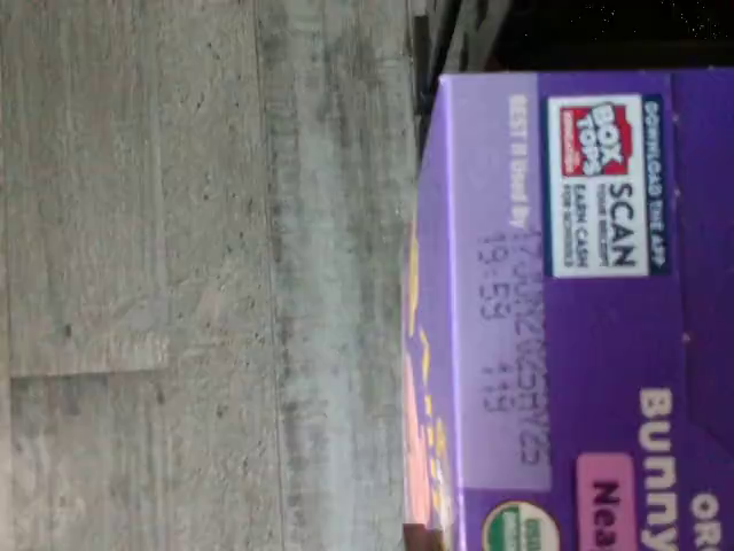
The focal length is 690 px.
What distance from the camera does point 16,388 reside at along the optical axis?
37.4 cm

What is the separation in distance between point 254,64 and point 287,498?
0.240 m

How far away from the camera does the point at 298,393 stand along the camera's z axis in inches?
14.89

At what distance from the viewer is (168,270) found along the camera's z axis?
1.247 ft

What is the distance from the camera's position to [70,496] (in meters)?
0.371

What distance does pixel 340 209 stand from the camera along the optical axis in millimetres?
386

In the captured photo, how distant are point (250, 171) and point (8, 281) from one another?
143 mm

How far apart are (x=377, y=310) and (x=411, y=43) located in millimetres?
153

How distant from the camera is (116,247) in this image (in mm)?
380

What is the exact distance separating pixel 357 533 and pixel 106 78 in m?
0.285

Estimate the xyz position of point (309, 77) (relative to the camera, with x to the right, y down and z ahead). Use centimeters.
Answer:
(-3.8, -11.8, 39.0)

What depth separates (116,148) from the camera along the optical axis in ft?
1.260

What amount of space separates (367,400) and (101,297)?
15.5 centimetres

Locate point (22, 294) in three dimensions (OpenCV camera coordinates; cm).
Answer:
(-19.2, 0.3, 37.7)

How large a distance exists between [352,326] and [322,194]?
0.076 meters

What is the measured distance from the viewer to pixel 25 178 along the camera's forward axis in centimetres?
38.2

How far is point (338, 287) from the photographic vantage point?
15.08 inches

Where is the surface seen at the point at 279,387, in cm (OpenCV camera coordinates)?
(-5.3, 5.4, 37.8)
